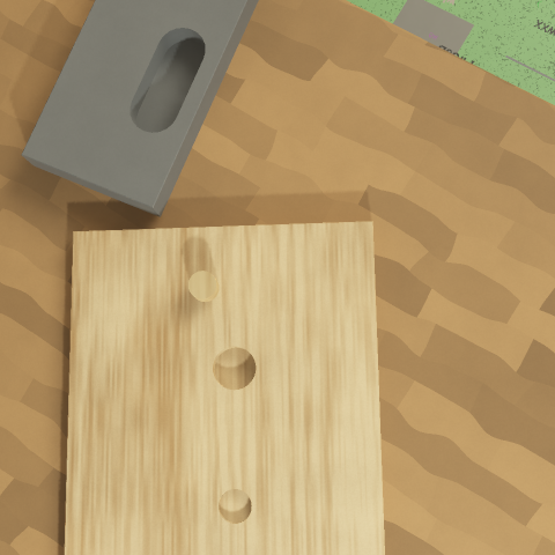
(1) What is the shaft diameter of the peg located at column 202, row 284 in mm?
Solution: 15 millimeters
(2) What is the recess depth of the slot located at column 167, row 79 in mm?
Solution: 16 millimeters
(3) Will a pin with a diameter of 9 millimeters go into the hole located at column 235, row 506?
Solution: yes
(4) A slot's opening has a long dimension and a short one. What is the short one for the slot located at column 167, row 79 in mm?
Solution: 27 millimeters
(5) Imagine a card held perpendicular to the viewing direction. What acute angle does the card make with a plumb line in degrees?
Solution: 79 degrees
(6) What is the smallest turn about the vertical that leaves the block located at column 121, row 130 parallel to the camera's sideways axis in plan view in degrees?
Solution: 67 degrees
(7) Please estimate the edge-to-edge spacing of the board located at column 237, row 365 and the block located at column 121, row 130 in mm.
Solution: 9 millimeters
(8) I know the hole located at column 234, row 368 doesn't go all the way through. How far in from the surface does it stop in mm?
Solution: 7 millimeters
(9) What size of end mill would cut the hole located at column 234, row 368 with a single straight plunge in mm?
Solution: 23 millimeters
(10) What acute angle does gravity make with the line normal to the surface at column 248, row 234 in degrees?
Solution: 0 degrees
